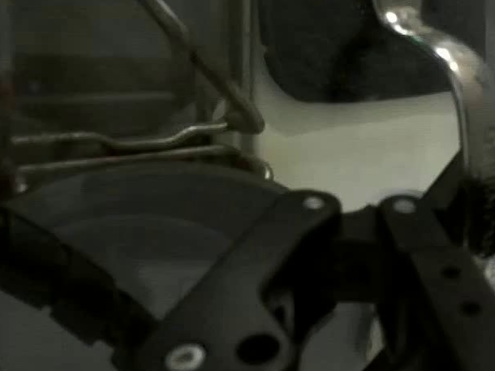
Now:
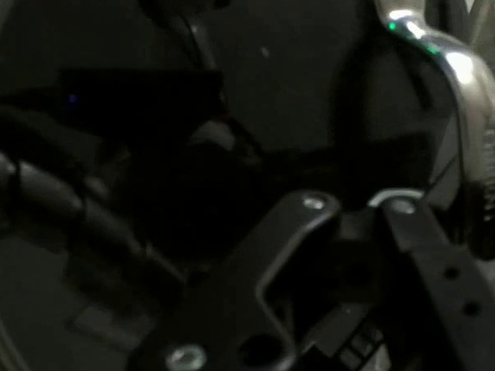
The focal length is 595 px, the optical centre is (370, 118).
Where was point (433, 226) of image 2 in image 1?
on the gripper
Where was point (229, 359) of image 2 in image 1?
on the gripper
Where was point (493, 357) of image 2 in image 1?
on the gripper
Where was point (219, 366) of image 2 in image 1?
on the gripper
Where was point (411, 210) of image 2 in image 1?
on the gripper
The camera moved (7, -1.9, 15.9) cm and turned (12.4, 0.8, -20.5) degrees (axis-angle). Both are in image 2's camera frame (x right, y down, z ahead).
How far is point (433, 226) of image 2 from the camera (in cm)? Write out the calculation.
Match in image 1: it moves with the camera, so can't triangulate
Depth by eye ≈ 12.0 cm
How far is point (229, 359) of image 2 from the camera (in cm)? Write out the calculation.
Match in image 1: it moves with the camera, so can't triangulate
Depth by eye ≈ 8.4 cm
